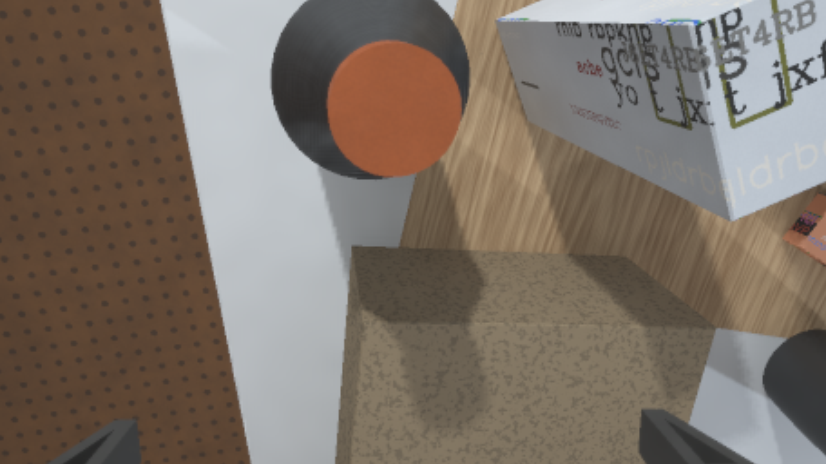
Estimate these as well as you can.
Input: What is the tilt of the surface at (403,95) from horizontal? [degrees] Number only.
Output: 0
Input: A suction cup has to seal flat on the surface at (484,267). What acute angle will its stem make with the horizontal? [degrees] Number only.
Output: 0
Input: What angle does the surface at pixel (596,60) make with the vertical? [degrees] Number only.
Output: 0
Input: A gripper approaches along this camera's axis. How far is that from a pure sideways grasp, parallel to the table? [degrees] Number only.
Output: 67
